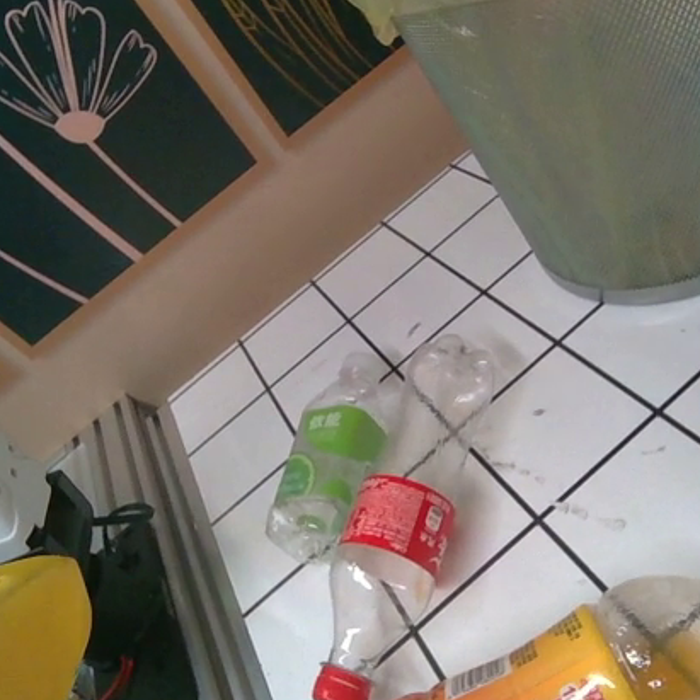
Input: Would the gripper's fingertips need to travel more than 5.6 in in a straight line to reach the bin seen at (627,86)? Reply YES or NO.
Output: YES.
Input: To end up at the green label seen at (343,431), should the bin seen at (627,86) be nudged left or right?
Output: left
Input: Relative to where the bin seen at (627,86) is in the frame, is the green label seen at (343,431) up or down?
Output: down
